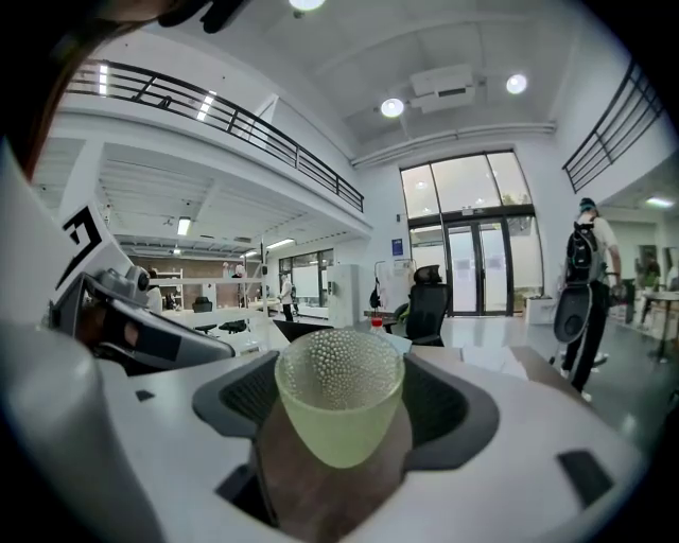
Question: Judge whether the spot at pixel (239,228) lies more than 8 m away from the camera. Answer yes or no.
Answer: no

Question: Is the gap between the camera and the spot at pixel (308,310) smaller than 4 m? Answer yes or no.
Answer: no

Question: Is the spot at pixel (335,311) less than 3 m away from where the picture was taken? Answer yes or no.
Answer: no

Question: How much more remote from the camera is the spot at pixel (398,197) than the spot at pixel (294,210)?
Answer: 0.84 m

Question: What distance separates the spot at pixel (393,173) from the camera?
Answer: 4.02 m

